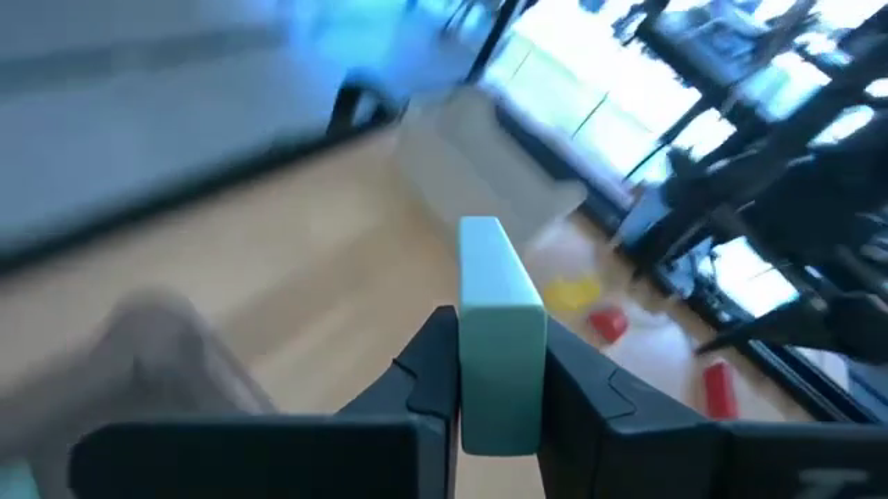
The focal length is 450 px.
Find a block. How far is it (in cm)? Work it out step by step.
Position in the image: (494, 300)
Opposite edges: (458, 336), (545, 336)
Span in pixels = 545 - 458 = 87 px
Physical span ~ 1.5 cm
Depth = focal length * physical span / span in pixels = 450 * 1.5 / 87 = 7.8 cm
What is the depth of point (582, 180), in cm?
69.0
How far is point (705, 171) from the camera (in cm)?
52.7
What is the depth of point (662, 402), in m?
0.062
